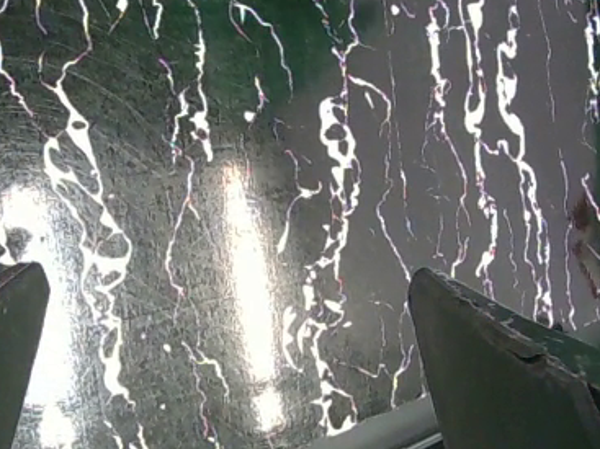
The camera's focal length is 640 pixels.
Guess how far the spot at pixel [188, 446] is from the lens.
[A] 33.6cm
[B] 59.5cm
A
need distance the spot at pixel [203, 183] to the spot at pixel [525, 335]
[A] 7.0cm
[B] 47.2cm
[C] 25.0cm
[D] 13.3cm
C
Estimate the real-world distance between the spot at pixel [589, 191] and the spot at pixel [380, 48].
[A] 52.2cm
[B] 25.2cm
B
